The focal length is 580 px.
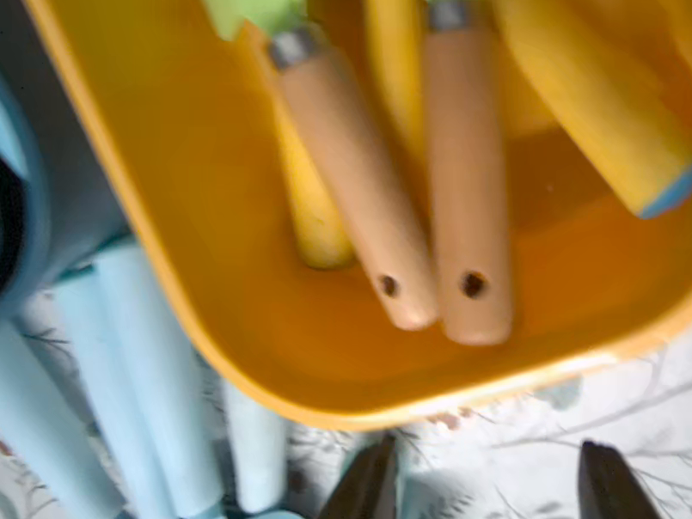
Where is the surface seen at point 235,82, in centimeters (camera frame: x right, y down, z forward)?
(-3.7, -5.8, 21.0)

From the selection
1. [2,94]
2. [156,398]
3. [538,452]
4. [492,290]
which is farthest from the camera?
[156,398]

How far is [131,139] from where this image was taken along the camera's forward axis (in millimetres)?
177

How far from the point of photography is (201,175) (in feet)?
0.634

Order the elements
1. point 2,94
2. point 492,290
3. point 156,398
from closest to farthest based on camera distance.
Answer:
point 492,290 → point 2,94 → point 156,398

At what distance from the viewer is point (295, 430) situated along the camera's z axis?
27.4 centimetres

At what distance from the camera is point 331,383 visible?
0.181 metres

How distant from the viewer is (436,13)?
148 millimetres

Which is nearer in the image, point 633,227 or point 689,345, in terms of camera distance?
point 633,227

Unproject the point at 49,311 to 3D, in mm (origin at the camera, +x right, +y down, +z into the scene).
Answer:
(-125, 17, 307)

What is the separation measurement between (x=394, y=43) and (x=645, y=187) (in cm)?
8.2

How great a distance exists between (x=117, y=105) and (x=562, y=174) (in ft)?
0.443

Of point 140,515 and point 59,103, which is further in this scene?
point 140,515

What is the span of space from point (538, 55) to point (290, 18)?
0.070 meters

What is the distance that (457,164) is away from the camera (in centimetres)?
15.2

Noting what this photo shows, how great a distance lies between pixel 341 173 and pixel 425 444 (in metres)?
0.130

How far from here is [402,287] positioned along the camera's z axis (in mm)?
170

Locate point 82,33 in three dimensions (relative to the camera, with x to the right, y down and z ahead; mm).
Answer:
(-69, -59, 173)

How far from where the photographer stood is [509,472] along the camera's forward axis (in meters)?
0.239

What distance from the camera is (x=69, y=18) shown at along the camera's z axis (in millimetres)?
171

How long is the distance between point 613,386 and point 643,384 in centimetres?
1.1

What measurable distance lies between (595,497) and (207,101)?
162 mm
